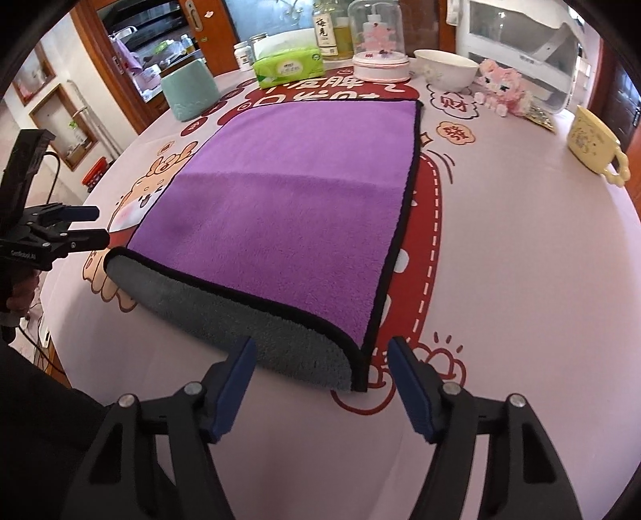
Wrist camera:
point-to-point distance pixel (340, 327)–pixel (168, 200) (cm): 25.2
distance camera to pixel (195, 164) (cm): 26.9
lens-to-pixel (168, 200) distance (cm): 24.6
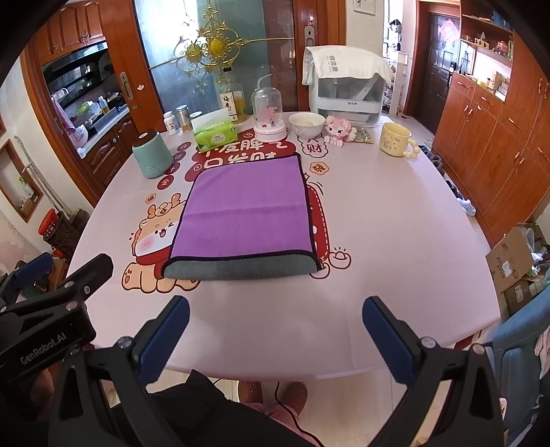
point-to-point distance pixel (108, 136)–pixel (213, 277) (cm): 174.8
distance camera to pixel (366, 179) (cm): 49.1
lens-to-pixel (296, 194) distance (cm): 46.6
